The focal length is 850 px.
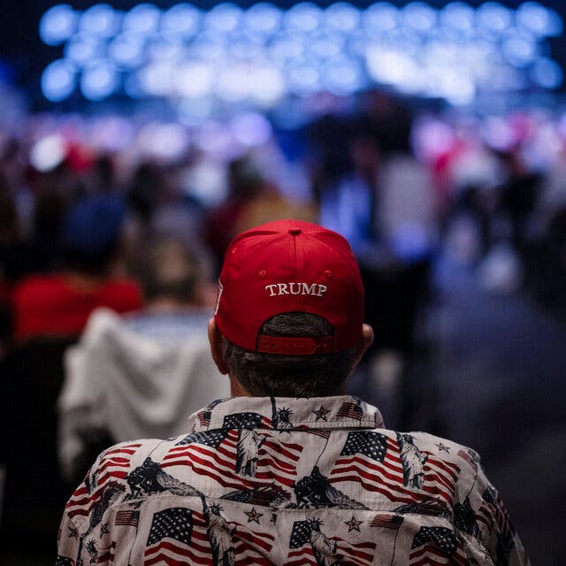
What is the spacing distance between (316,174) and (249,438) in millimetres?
5479

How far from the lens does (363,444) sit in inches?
45.1

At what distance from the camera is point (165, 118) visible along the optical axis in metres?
12.2

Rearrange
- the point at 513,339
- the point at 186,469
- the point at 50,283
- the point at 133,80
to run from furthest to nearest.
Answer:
the point at 133,80 → the point at 513,339 → the point at 50,283 → the point at 186,469

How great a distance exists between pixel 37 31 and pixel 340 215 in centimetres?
310

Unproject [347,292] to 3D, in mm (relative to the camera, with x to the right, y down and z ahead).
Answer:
(90, 13, 1200)

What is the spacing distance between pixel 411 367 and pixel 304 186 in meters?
3.89

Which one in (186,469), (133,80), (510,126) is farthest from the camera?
(510,126)

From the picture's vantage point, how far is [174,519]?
3.55 ft

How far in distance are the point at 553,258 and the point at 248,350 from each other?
7434mm

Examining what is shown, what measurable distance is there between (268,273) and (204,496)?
0.31 m

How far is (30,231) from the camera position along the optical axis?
7.00 meters

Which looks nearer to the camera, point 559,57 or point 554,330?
point 554,330

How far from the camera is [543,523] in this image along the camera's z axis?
355 centimetres

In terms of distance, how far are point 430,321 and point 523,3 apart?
2.97 meters

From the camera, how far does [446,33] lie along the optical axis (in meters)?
8.30

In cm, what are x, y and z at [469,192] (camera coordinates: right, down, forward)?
(262, -128, 1202)

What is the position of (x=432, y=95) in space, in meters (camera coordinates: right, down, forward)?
(1.77, -2.22, 10.09)

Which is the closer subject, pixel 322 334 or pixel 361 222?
pixel 322 334

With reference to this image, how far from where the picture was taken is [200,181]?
11.0 metres

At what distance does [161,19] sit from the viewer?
347 inches

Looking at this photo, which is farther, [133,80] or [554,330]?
[133,80]

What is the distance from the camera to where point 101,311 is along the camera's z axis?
266cm
